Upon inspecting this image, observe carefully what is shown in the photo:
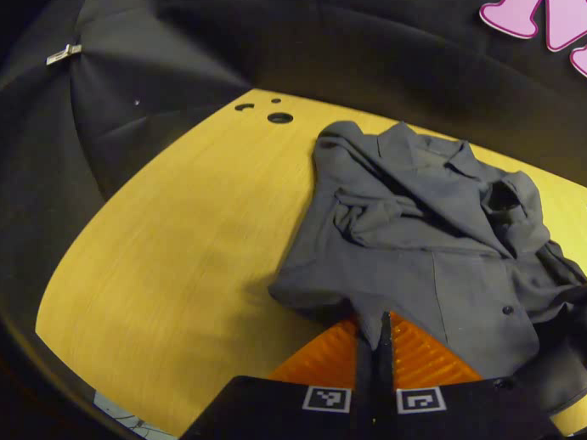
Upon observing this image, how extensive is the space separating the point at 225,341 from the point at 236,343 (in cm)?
1.0

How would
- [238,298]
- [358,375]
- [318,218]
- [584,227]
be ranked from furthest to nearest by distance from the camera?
[584,227] → [318,218] → [238,298] → [358,375]

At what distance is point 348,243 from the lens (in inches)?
11.63

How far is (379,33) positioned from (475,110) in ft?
0.906

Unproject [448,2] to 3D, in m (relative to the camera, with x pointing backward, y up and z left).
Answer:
(-0.251, 0.408, -0.213)

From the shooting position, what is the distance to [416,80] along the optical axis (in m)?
0.430

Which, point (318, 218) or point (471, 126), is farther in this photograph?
point (471, 126)

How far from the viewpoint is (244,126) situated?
1.626 feet

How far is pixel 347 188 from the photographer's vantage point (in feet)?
1.039

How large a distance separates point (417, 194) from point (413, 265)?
0.335 ft

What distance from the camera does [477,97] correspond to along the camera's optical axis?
400 millimetres

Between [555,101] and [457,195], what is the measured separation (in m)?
0.385

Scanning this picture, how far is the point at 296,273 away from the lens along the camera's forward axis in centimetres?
26.2

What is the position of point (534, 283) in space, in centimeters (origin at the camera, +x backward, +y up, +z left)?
(-24.2, -10.7, -30.0)

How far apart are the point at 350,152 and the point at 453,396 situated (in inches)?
13.52

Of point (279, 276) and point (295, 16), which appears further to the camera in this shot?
point (295, 16)

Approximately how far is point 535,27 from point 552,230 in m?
0.452

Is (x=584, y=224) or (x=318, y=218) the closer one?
(x=318, y=218)

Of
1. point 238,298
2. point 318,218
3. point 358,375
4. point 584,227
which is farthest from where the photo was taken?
point 584,227

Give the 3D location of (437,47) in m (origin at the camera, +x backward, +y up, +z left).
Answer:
(-0.342, 0.354, -0.231)

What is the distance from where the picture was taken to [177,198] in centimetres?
34.7

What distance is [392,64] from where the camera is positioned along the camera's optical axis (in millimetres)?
418

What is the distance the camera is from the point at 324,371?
8.8cm
